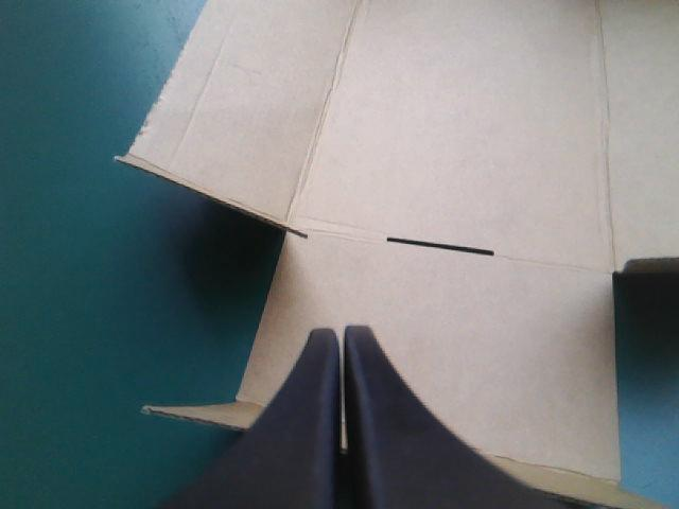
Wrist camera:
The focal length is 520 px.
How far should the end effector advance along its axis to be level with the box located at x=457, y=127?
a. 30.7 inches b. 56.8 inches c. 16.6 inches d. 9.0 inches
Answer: d. 9.0 inches
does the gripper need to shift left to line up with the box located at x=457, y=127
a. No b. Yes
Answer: a. No
